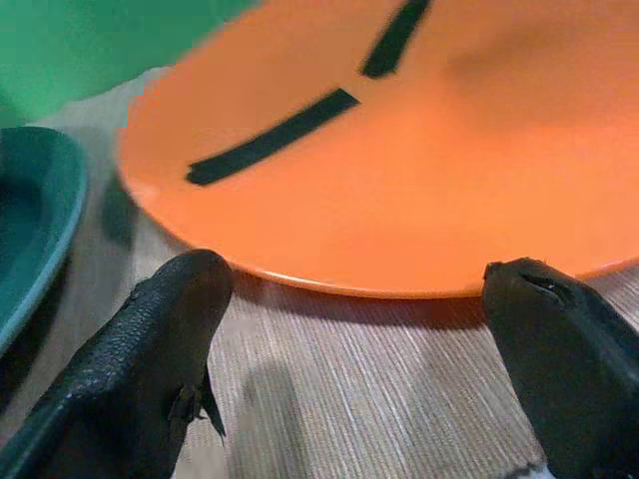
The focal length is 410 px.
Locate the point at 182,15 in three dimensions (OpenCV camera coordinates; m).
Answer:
(-0.100, -0.160, 0.287)

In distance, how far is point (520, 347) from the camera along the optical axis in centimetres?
8.2

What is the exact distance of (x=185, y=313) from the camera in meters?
0.076

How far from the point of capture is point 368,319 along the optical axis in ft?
0.380

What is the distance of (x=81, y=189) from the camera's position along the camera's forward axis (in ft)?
0.486

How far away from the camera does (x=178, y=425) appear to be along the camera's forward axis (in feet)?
0.245

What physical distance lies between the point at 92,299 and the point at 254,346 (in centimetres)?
7.5

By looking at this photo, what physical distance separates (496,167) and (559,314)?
74 millimetres

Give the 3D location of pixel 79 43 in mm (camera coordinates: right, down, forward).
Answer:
(-169, -137, 280)

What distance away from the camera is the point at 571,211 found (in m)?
0.111

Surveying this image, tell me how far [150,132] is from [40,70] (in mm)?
168

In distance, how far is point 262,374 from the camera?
0.114 meters

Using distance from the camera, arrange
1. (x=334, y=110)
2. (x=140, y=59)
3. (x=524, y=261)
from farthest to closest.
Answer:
(x=140, y=59)
(x=334, y=110)
(x=524, y=261)

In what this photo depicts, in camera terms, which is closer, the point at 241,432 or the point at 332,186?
the point at 241,432

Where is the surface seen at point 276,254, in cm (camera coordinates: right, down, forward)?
(-1.4, 0.5, 12.7)

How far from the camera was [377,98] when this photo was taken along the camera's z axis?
0.179 m

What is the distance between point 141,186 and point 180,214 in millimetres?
26

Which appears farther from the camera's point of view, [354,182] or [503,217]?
[354,182]

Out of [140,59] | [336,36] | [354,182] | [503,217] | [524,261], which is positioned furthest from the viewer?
[140,59]

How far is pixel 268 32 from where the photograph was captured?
0.755 feet

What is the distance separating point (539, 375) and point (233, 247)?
0.303 ft

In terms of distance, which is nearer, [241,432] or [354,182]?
[241,432]

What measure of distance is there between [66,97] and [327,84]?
219 mm
